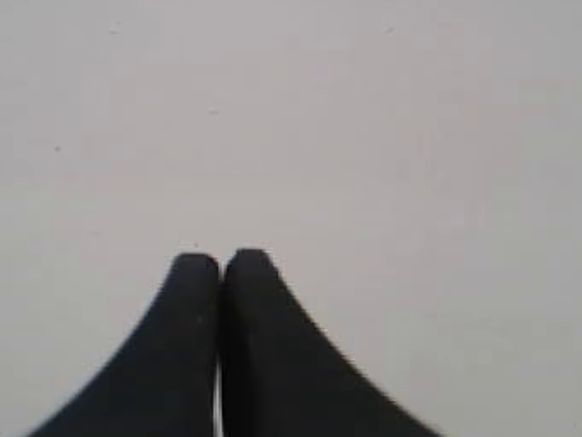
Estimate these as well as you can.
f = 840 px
Query: Does the spot at pixel (576,113) lie farther from the camera than the spot at pixel (355,273)? (yes/no)
Result: yes
Query: Estimate depth: the spot at pixel (446,425). (in m) Digits only.
Result: 0.329
Query: The spot at pixel (144,174) — depth? (in m) Digits only.
Result: 0.435
Query: please estimate depth for the spot at pixel (24,74)
(in m) Digits only.
Result: 0.508
Query: Where along the depth axis is the spot at pixel (17,183), counting from the camera? (in m) Digits only.
Result: 0.424
Query: Give me the range from the camera to the spot at pixel (74,320). (in m) Digits only.
Result: 0.357
